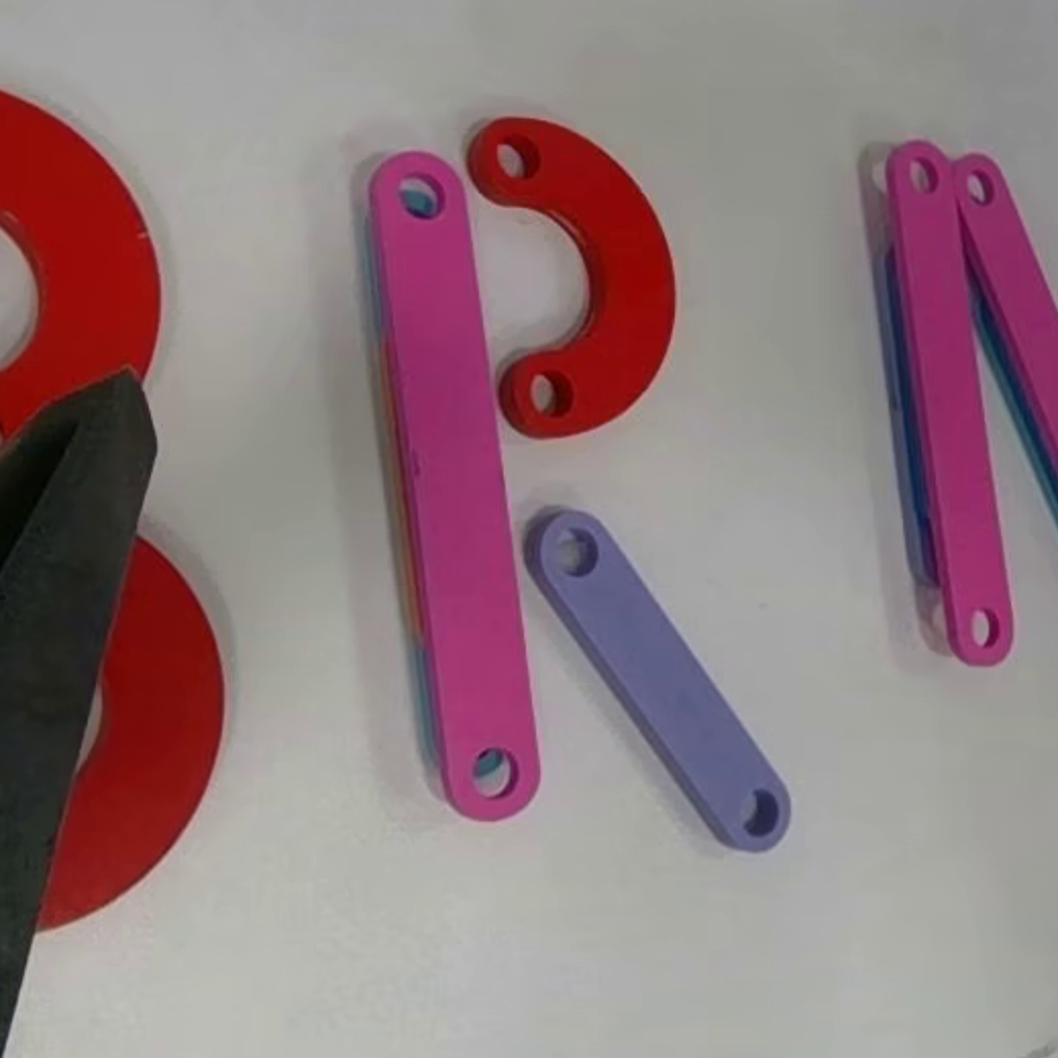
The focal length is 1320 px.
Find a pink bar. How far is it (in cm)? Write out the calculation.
Pixel: (427, 266)
Edges: (414, 154), (493, 818)
Span in the image = sqrt((493 - 414)**2 + (818 - 154)**2) = 669 px
True span ~ 13.0 cm
Depth = focal length * true span / span in the image = 1320 * 13.0 / 669 = 25.7 cm
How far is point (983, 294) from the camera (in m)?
0.344
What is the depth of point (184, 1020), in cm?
22.9
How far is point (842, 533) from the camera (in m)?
0.316
